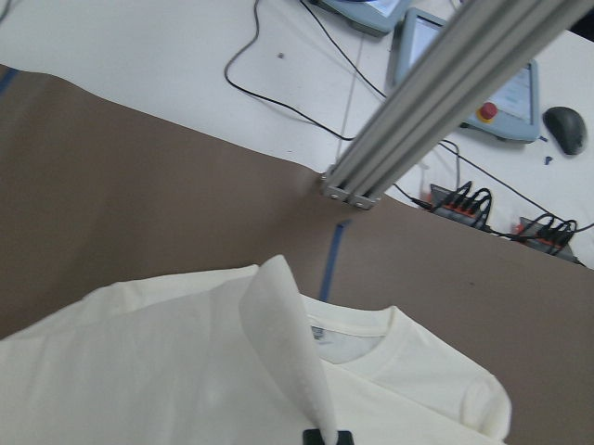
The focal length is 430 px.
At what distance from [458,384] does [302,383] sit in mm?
354

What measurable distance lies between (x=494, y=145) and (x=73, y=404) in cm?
75.6

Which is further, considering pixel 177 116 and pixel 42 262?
pixel 177 116

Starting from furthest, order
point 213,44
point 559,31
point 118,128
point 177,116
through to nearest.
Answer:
1. point 213,44
2. point 177,116
3. point 118,128
4. point 559,31

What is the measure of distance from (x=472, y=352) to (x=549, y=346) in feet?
0.382

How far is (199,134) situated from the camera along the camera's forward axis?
0.496 m

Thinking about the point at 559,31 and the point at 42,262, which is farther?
the point at 42,262

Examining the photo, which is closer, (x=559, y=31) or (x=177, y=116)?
(x=559, y=31)

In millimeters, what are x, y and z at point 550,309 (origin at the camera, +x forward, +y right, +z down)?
(554, 326, 108)

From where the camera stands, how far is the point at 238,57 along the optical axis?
691 mm

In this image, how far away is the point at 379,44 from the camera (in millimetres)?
807

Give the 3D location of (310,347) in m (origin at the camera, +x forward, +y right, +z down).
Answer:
(0.199, 0.006, 0.056)

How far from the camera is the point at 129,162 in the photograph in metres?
0.458

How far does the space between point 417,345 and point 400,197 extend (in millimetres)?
269

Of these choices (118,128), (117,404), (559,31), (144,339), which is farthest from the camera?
(118,128)

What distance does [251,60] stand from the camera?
0.696 m

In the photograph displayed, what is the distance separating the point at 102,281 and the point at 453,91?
0.347 metres

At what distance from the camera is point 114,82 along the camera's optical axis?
0.604 meters

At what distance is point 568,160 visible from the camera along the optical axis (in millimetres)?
836

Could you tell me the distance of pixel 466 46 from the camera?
0.960 feet

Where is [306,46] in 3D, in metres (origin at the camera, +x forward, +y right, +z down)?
(0.745, 0.016, -0.308)

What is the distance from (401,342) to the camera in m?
0.472

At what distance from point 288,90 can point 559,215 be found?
0.527 metres
